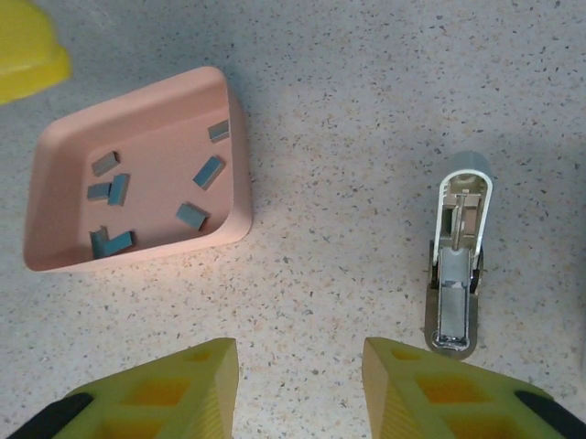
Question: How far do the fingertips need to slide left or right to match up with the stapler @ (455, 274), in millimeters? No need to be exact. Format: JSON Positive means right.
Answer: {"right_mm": 84}

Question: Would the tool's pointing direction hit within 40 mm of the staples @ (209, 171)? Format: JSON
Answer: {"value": false}

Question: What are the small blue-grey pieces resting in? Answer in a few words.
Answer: A pink tray

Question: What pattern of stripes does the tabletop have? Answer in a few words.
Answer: No stripes; it's speckled

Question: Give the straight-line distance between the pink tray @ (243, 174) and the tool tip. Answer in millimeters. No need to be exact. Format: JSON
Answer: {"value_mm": 180}

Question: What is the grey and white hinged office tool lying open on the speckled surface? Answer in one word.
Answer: Stapler

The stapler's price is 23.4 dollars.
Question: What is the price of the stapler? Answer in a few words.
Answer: 23.4 dollars

